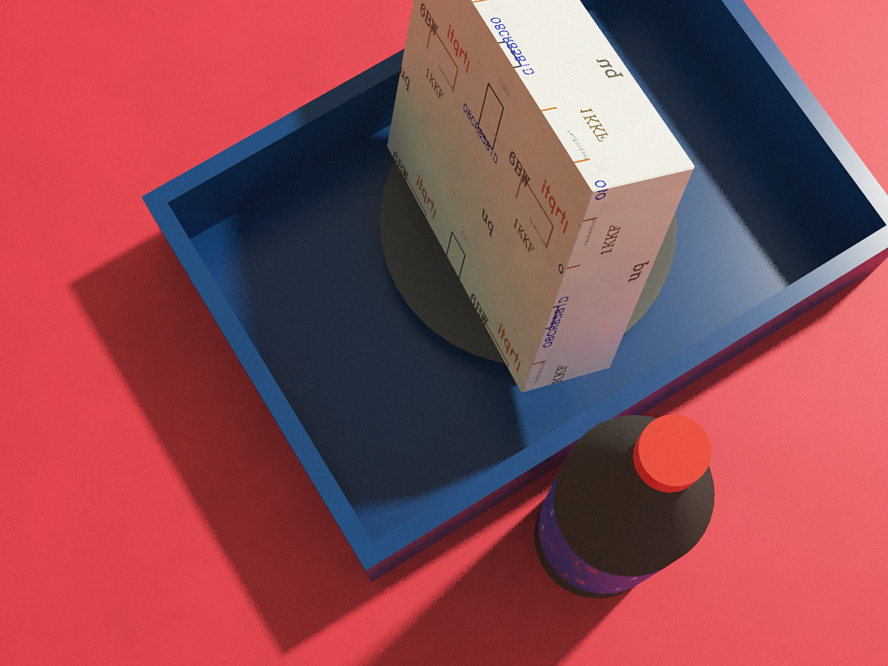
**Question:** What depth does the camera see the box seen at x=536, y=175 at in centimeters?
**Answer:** about 73.1 centimetres

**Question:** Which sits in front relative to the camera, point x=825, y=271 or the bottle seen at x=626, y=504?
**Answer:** the bottle seen at x=626, y=504

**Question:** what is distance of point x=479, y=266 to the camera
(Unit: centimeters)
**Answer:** about 82.4 centimetres

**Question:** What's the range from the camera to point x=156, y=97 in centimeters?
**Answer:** about 95.6 centimetres

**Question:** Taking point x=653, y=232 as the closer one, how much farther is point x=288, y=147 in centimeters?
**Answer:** about 15.3 centimetres

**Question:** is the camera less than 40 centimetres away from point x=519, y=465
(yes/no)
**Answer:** no

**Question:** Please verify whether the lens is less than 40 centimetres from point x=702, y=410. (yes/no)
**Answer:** no

